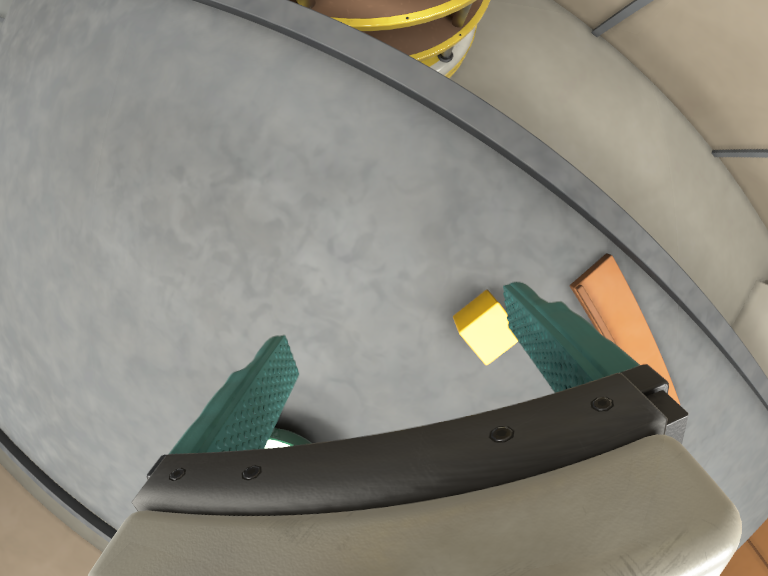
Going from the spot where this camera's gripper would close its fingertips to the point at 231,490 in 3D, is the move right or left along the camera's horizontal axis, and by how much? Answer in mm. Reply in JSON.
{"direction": "left", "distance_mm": 37}

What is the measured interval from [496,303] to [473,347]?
0.05 meters

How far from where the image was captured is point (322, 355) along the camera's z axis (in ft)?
1.36

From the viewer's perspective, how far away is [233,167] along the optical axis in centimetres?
36.1

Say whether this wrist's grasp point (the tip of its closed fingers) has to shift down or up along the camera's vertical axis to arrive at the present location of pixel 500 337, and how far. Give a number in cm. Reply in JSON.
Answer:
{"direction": "down", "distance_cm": 2.6}

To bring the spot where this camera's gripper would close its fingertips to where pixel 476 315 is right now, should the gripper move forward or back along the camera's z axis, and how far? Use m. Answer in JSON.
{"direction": "forward", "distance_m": 0.167}

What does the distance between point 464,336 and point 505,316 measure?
0.144ft

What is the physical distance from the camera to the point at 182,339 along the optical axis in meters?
0.42

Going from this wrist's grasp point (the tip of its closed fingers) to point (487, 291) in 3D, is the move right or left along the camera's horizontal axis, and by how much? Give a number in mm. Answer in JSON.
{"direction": "right", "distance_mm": 101}

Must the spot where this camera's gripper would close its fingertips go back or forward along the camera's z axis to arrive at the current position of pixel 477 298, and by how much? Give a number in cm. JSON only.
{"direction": "forward", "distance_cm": 19.9}

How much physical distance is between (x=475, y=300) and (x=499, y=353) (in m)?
0.06

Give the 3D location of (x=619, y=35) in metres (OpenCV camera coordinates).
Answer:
(0.859, -0.921, 0.958)

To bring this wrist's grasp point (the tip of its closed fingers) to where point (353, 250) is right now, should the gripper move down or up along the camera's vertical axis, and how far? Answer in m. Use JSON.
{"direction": "up", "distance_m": 0.061}

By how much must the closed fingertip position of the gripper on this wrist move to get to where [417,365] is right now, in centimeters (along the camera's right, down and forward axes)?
(3.1, 6.5, 22.9)

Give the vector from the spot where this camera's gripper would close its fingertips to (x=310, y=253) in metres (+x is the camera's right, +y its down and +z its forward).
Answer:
(-0.083, -0.058, 0.199)

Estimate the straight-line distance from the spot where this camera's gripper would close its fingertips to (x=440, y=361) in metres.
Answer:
0.24

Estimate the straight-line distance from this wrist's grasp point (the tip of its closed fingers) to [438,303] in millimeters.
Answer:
215

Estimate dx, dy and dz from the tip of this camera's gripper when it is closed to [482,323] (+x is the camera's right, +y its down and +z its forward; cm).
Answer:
(8.7, 1.1, 16.2)

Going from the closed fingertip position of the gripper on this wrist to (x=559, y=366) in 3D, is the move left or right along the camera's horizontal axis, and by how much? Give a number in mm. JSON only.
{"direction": "right", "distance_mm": 50}

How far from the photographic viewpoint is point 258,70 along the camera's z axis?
33.3cm
